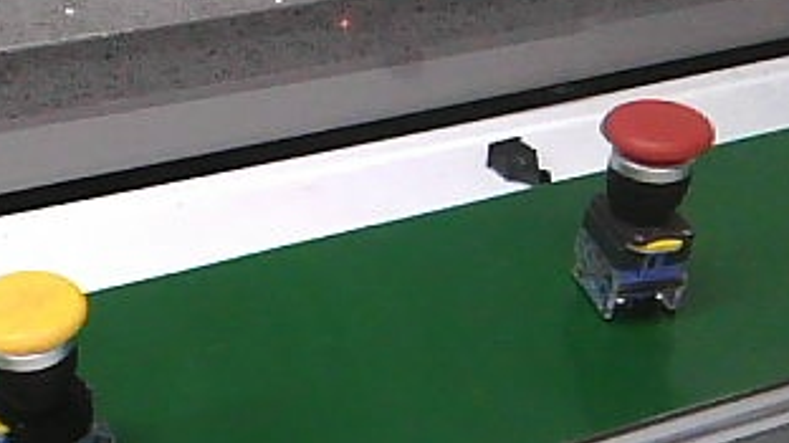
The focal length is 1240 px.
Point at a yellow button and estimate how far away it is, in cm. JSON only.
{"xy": [18, 312], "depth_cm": 37.3}
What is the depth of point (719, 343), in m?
0.467
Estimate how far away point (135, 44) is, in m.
0.645
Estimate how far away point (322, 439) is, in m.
0.428
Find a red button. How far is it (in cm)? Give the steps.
Location: (653, 130)
Edge pixels: (603, 132), (714, 132)
Span in pixels = 714 - 603 = 111 px
True span ≈ 3.7 cm
Distance from the camera = focal length · true span / span in pixels = 1240 · 3.7 / 111 = 41.3 cm
